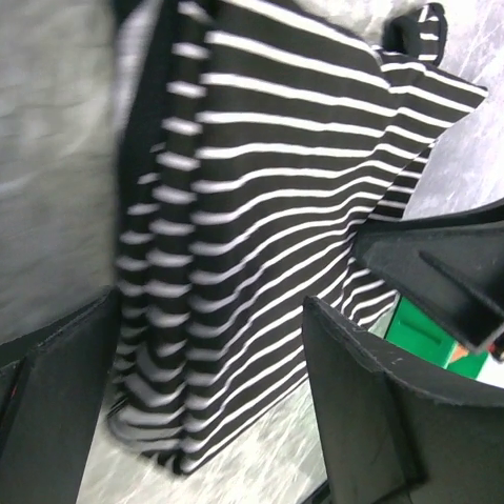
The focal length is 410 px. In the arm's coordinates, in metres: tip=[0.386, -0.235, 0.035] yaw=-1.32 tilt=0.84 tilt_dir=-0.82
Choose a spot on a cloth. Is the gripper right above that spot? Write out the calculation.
Cloth: at (296, 124)
Going straight down, the gripper lands at: (207, 303)
Gap right in the image ≈ 0.044 m
Gap up in the image ≈ 0.057 m
Image right, in the arm's axes = (cos(yaw), sin(yaw)) = (cos(-1.32), sin(-1.32)) = (0.248, -0.969)
Image up, in the arm's axes = (-sin(yaw), cos(yaw)) = (0.969, 0.248)
Move = gap right × image right + gap up × image up = 0.044 × (0.248, -0.969) + 0.057 × (0.969, 0.248) = (0.066, -0.028) m
Goal = tip + move = (0.386, -0.235) + (0.066, -0.028) = (0.452, -0.263) m
Length of the move = √(0.066² + (-0.028)²) = 0.072 m
Lined up (within 0.02 m)? 0.072 ≥ 0.02, so no
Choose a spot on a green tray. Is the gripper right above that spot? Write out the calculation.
Green tray: at (412, 330)
Going straight down, the gripper lands at: (207, 303)
Gap right in the image ≈ 0.261 m
Gap up in the image ≈ -0.167 m
Image right, in the arm's axes = (cos(yaw), sin(yaw)) = (cos(-1.32), sin(-1.32)) = (0.248, -0.969)
Image up, in the arm's axes = (-sin(yaw), cos(yaw)) = (0.969, 0.248)
Move = gap right × image right + gap up × image up = 0.261 × (0.248, -0.969) + (-0.167) × (0.969, 0.248) = (-0.097, -0.294) m
Goal = tip + move = (0.386, -0.235) + (-0.097, -0.294) = (0.289, -0.529) m
Length of the move = √((-0.097)² + (-0.294)²) = 0.310 m
Lined up (within 0.02 m)? 0.310 ≥ 0.02, so no
